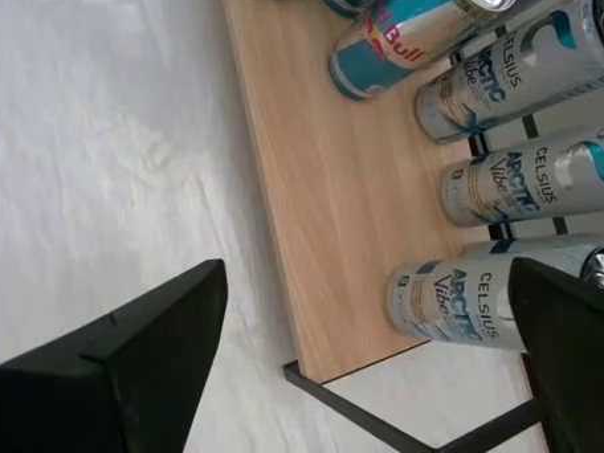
The forward offset of the blue-and-silver beverage can seen at <428, 8> from the gripper's fingertips along the tool axis is 170 millimeters.
Relative to the end effector, the blue-and-silver beverage can seen at <428, 8> falls on the right.
